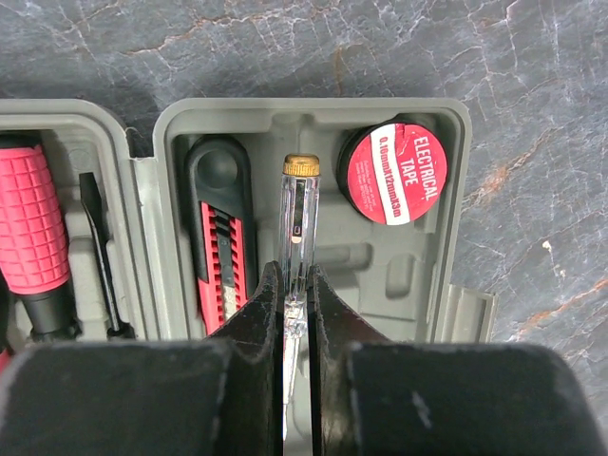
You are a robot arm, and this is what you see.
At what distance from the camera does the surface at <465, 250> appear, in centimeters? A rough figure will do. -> approximately 20 cm
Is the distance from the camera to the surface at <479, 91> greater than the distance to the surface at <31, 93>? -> yep
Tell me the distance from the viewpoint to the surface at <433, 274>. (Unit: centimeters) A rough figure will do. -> approximately 18 cm
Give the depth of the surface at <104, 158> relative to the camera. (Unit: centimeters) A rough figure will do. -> approximately 12 cm
